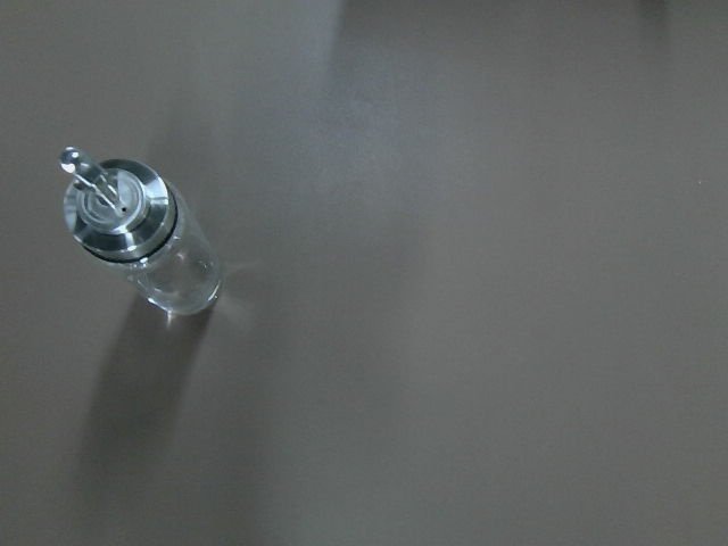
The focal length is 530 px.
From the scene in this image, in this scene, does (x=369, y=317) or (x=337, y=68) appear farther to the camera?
(x=337, y=68)

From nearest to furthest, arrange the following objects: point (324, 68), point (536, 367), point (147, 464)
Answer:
1. point (147, 464)
2. point (536, 367)
3. point (324, 68)

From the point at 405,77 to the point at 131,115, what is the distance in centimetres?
24.3

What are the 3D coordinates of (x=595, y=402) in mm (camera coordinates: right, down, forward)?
(190, 108, 434)

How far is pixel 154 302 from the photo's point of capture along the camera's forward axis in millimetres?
381

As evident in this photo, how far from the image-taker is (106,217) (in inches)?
10.47

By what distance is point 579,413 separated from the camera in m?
0.430

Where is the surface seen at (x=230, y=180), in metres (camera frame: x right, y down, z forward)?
(-0.113, -0.076, 0.440)

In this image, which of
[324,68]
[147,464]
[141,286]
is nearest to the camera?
[141,286]

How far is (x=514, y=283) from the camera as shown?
450 millimetres

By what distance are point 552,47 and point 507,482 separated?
0.404m

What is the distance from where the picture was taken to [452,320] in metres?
0.435

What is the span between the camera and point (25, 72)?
1.445ft

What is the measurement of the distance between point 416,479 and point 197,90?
37.0 centimetres

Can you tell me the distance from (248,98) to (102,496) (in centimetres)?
33.4

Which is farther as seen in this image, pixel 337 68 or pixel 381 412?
pixel 337 68

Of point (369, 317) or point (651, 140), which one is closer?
point (369, 317)

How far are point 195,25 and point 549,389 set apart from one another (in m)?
0.442

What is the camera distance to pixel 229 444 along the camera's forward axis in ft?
1.283

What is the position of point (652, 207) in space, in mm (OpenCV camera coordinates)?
(264, -59, 484)

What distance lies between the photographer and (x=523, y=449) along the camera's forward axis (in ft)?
1.371

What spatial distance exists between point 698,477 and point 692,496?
0.055ft

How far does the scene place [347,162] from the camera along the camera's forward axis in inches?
18.00
